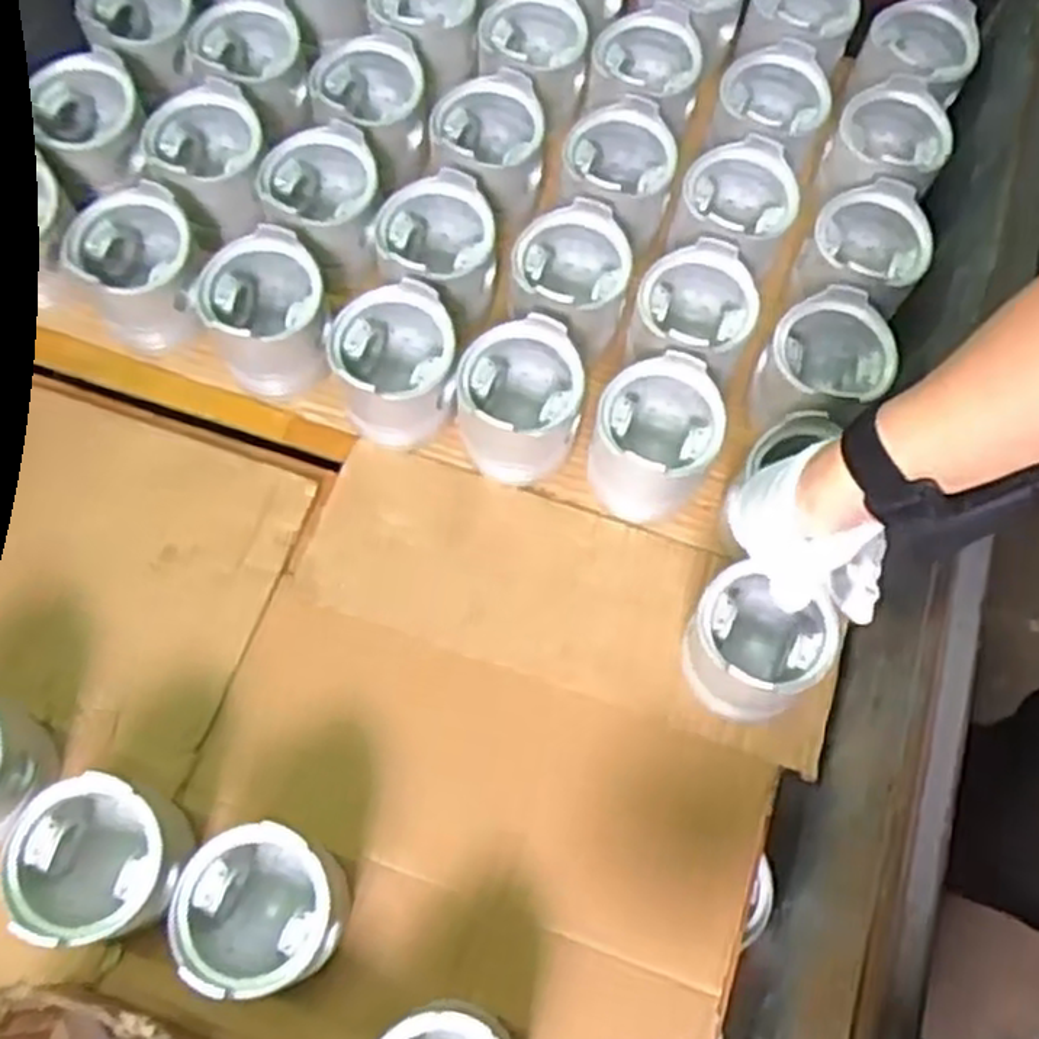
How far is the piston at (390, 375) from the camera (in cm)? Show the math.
Edges: (400, 281), (399, 449)
Physical size: about 11.9 cm
Size in pixels = sqrt((400 - 399)^2 + (449 - 281)^2) = 168 px
Focal length: about 990 px
Depth = focal length * physical size / size in pixels = 990 * 11.9 / 168 = 70.1 cm
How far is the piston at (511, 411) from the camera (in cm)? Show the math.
Edges: (524, 317), (523, 486)
Physical size: about 11.8 cm
Size in pixels = sqrt((524 - 523)^2 + (486 - 317)^2) = 169 px
Depth = focal length * physical size / size in pixels = 990 * 11.8 / 169 = 69.1 cm
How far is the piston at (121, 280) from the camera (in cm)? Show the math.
Edges: (139, 188), (139, 350)
Physical size: about 11.9 cm
Size in pixels = 350 - 188 = 162 px
Depth = focal length * physical size / size in pixels = 990 * 11.9 / 162 = 72.7 cm
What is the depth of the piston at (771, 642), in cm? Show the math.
Edges: (766, 572), (709, 709)
Physical size: about 9.3 cm
Size in pixels = sqrt((766 - 709)^2 + (709 - 572)^2) = 148 px
Depth = focal length * physical size / size in pixels = 990 * 9.3 / 148 = 62.2 cm
